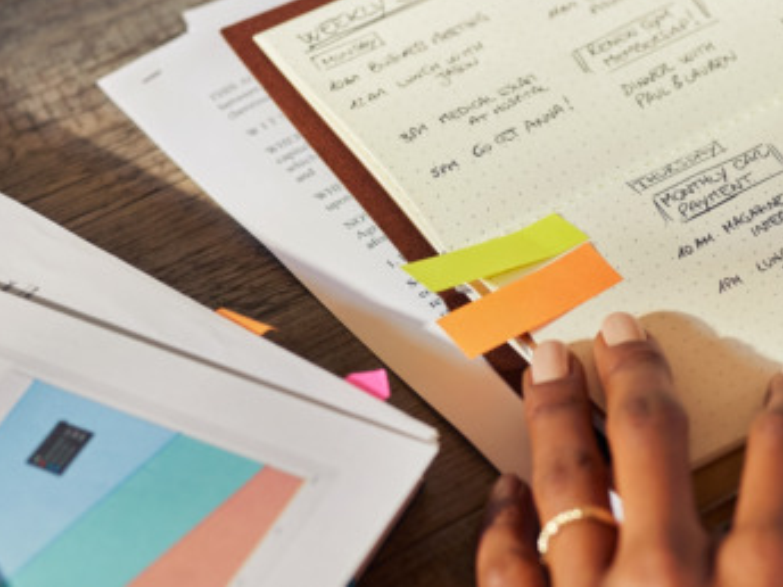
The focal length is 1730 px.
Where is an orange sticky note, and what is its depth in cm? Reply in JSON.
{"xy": [529, 301], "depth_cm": 47.1}
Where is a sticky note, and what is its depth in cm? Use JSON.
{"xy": [497, 253], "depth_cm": 48.2}
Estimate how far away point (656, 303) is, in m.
0.473
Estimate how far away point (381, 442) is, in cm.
44.5
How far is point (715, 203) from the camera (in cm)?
49.7
